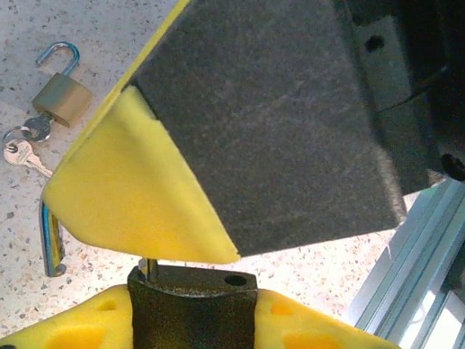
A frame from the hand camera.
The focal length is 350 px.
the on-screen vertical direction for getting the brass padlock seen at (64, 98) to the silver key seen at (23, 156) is down
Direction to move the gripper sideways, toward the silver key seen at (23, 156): left.
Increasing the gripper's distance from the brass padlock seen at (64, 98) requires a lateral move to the right.
